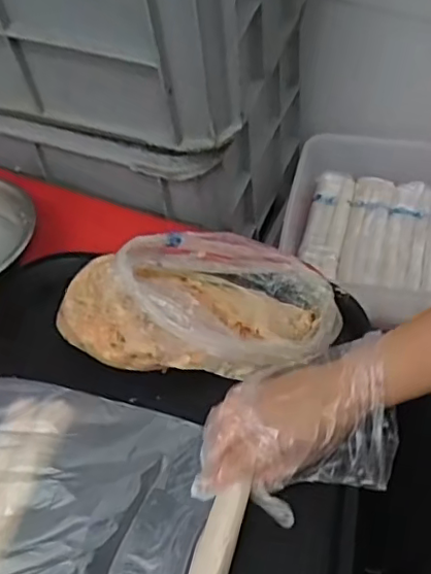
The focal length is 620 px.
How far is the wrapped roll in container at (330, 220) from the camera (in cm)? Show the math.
Endpoints: (337, 173), (316, 270)
Real size: about 13.3 cm
Size in the image = sqrt((337 - 316)^2 + (270 - 173)^2) = 99 px
Distance = focal length * real size / size in the image = 620 * 13.3 / 99 = 83.3 cm
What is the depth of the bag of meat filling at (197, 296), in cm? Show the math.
Endpoints: (62, 298), (341, 320)
Real size: about 23.4 cm
Size in the image = sqrt((341 - 62)^2 + (320 - 298)^2) = 280 px
Distance = focal length * real size / size in the image = 620 * 23.4 / 280 = 51.8 cm
